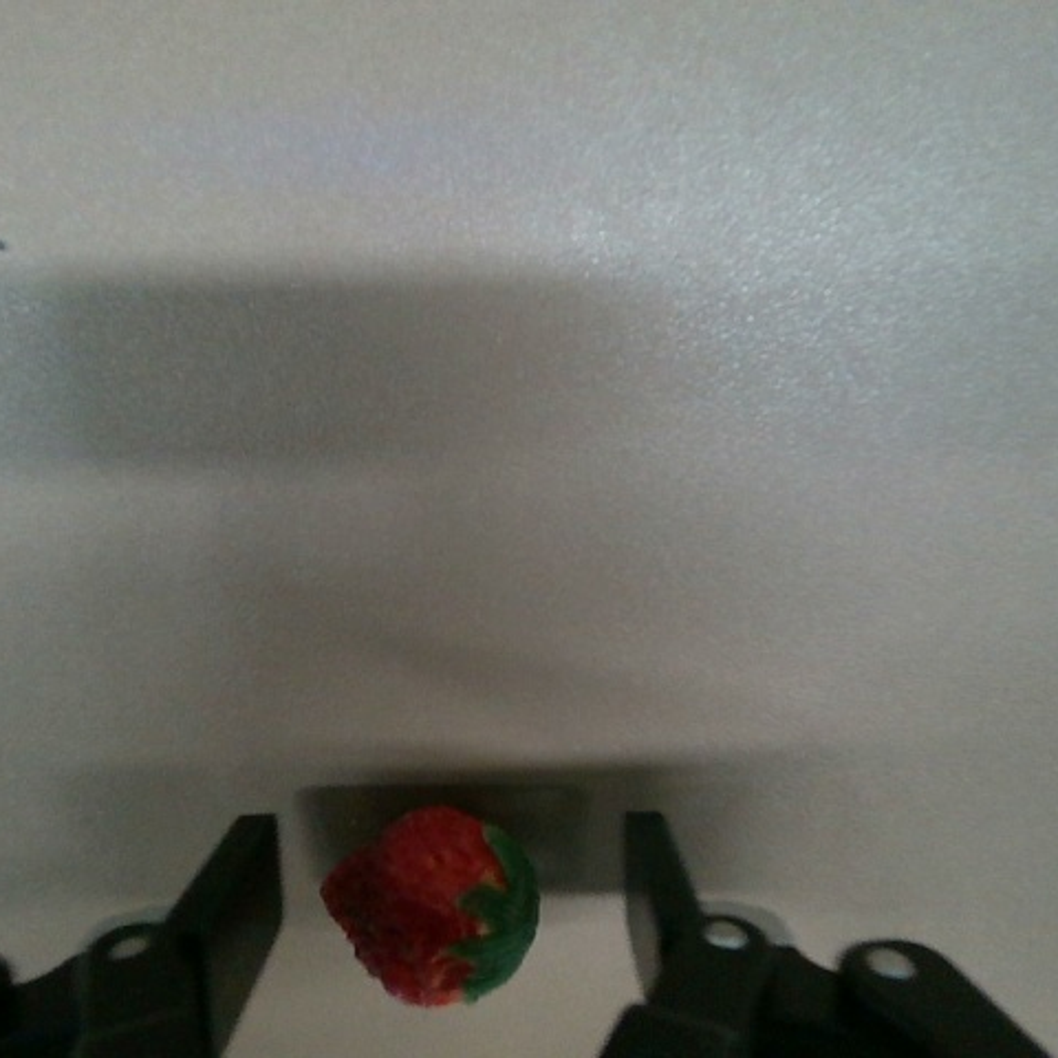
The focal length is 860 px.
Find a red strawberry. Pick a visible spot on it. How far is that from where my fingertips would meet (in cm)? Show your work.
Where the fingertips would meet: at (451, 843), depth ≈ 16.4 cm
Red strawberry: at (437, 902), depth ≈ 13.5 cm
Ahead = object depth − fingertip depth = 13.5 − 16.4 = -2.9 cm
Right of the fingertips ≈ 0.0 cm
Down from the fingertips ≈ -0.1 cm
Distance = √(ahead² + right² + down²) = √((-2.9)² + 0.0² + (-0.1)²) = 2.9 cm
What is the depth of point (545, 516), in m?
0.14
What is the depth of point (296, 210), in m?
0.13
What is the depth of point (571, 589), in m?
0.15
